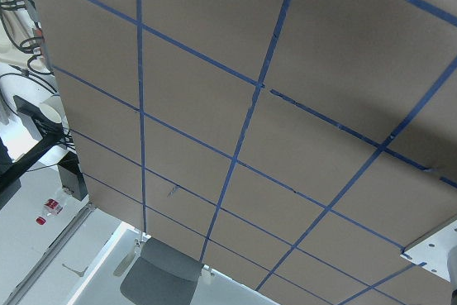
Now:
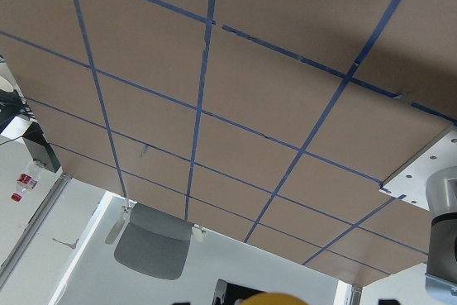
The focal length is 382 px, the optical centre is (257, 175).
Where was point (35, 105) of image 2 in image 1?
[78, 137]
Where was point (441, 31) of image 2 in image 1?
out of view
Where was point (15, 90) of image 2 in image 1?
[62, 121]
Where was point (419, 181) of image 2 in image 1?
[441, 251]
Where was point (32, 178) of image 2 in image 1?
[59, 203]
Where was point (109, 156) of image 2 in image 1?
[138, 192]
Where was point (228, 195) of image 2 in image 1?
[247, 242]
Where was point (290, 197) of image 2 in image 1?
[309, 251]
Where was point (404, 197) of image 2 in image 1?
[424, 264]
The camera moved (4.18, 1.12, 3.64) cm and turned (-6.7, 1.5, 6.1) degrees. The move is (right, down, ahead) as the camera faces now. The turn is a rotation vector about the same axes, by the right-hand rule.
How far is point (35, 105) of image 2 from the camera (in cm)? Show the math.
Same point in image 1: (78, 137)
Lens distortion: small
With the camera's turn undone = (78, 137) rotated by (6.7, -1.5, -6.1) degrees = (57, 111)
Disparity in x = 57 - 35 = 22 px
Pixels from centre = 57 - 257 = -200 px
Depth = (focal length * move right - pixels from centre * move ahead) / disparity = (382 * 4.18 - (-200) * 3.64) / 22 = (1596.76 - (-728)) / 22 = 2324.76 / 22 = 105.7 cm
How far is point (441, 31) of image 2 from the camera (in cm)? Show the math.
Same point in image 1: out of view, so can't triangulate
Depth by eye: about 50.6 cm
